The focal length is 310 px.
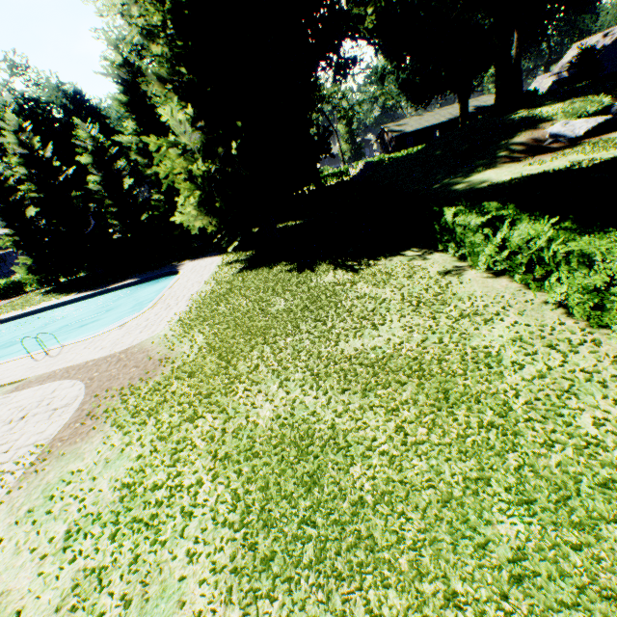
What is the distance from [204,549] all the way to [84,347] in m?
12.0

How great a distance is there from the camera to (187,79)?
1852 cm

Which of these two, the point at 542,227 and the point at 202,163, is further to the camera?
the point at 202,163

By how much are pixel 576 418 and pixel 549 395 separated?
52 centimetres

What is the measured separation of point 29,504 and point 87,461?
1.06m

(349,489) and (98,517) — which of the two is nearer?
(349,489)

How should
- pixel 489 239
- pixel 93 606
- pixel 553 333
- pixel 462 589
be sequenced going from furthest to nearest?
1. pixel 489 239
2. pixel 553 333
3. pixel 93 606
4. pixel 462 589

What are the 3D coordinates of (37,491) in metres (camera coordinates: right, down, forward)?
(-5.53, 3.72, 6.29)

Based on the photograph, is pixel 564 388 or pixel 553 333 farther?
pixel 553 333

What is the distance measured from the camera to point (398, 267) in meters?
11.7

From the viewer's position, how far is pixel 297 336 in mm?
9094

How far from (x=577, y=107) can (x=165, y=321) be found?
30.1 metres

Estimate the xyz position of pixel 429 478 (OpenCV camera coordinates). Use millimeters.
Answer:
(1725, 2426, 4398)

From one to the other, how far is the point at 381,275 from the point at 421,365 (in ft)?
18.0

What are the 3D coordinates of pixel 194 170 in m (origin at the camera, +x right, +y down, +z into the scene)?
(-5.54, -6.71, 14.96)

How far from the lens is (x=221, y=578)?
3.99 m

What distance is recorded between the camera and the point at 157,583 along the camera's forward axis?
13.6ft

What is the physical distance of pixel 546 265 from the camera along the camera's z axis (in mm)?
7176

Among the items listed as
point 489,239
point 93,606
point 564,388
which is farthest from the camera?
point 489,239

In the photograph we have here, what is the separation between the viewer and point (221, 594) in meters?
3.83

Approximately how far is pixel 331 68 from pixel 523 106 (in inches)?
887

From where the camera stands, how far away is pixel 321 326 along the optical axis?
9.22m

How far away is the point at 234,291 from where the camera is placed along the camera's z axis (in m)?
14.3
